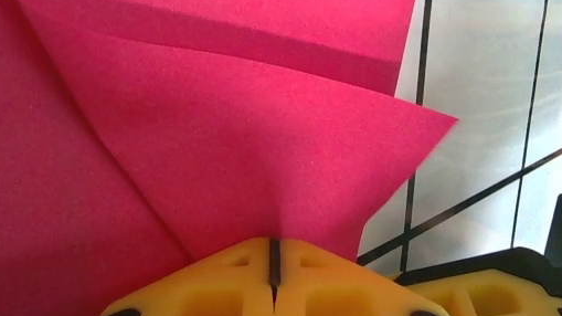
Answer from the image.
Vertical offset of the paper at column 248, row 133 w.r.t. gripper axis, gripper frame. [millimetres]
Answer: Up by 31 mm
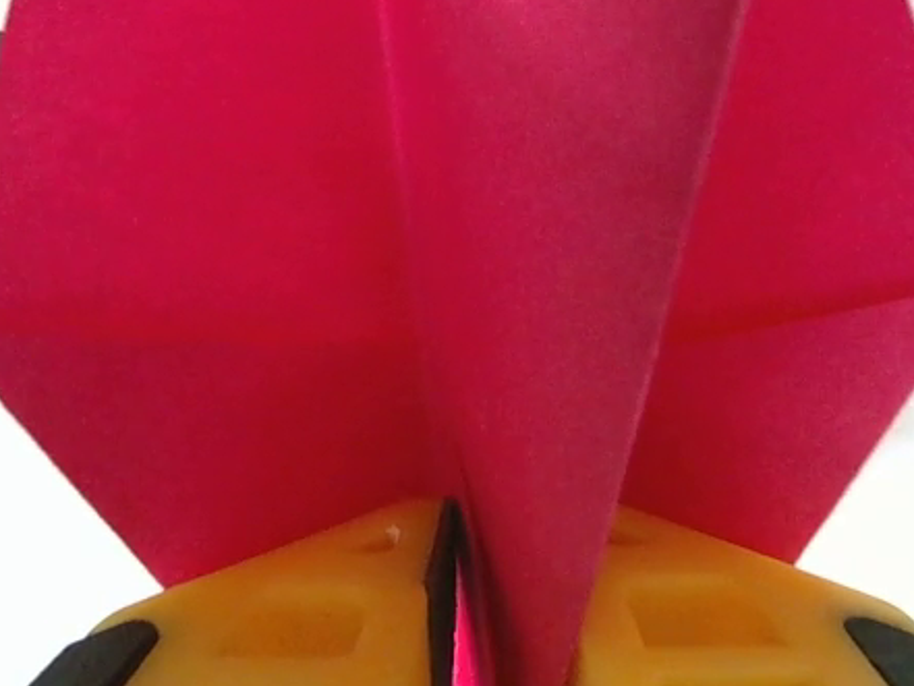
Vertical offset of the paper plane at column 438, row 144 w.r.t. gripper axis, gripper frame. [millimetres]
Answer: Up by 49 mm
